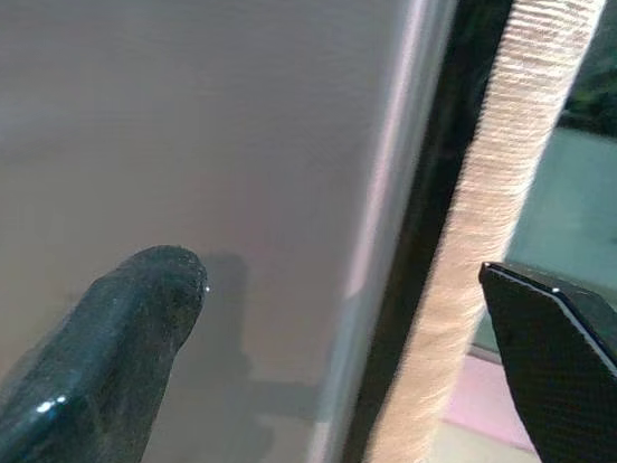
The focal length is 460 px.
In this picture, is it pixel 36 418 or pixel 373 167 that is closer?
pixel 36 418

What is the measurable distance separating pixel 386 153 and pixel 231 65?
48 mm

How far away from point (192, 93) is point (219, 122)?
0.44 inches

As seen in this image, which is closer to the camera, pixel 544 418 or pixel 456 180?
pixel 544 418

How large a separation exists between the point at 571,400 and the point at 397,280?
0.224ft

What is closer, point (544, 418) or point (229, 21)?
point (544, 418)

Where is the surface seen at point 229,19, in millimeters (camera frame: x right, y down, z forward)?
(-20, -55, 116)

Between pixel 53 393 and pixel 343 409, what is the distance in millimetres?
132

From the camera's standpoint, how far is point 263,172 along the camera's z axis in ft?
0.439

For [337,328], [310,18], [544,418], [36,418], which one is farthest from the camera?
[337,328]

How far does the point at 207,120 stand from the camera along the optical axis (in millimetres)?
132

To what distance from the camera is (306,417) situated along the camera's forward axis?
0.178 meters

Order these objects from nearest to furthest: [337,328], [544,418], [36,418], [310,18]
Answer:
[36,418] < [544,418] < [310,18] < [337,328]

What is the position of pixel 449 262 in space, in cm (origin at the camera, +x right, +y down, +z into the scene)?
(4.3, 0.9, 13.8)

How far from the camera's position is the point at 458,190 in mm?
122

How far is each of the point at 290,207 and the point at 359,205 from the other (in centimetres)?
2.1

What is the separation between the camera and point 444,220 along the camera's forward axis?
0.124 m

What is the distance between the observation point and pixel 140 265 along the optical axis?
0.270 feet

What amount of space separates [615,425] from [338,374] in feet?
0.352

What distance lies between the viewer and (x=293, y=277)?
14.9cm

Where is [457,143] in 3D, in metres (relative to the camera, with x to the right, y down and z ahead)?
(0.038, -0.022, 0.114)

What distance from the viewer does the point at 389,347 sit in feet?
0.489

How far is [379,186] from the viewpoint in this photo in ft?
0.409
